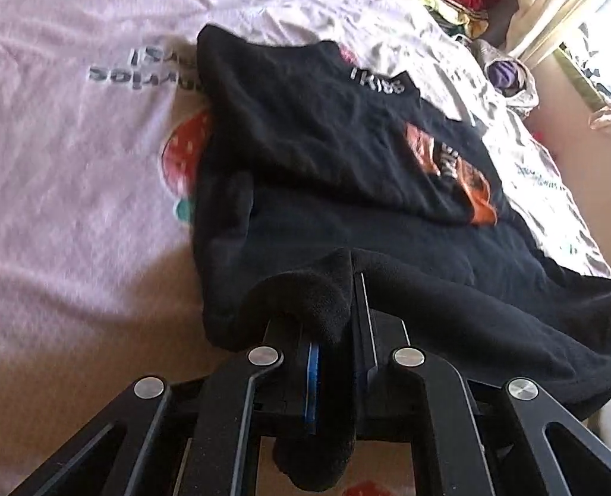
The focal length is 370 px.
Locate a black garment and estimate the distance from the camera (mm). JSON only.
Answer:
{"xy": [364, 176], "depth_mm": 289}

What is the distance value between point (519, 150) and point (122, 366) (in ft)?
2.23

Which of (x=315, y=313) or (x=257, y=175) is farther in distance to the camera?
(x=257, y=175)

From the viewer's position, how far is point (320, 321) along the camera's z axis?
98 millimetres

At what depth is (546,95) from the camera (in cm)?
156.2

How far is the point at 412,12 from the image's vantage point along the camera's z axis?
27.05 inches

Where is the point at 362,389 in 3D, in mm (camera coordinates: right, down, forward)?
(12, 32, 76)

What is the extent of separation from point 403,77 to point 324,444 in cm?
46.5

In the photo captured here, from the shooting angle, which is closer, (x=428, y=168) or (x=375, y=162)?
(x=375, y=162)

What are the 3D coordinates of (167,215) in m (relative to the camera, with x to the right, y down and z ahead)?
(-0.084, -0.018, 0.211)

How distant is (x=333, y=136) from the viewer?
0.29 meters

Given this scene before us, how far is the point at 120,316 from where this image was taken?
0.546 feet

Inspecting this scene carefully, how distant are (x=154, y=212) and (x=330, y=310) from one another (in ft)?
0.50

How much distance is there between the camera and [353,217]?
27.8cm

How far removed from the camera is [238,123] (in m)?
0.24

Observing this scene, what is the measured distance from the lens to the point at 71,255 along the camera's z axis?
16.8 centimetres

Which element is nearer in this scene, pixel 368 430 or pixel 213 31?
pixel 368 430

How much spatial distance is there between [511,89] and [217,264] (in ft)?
5.88
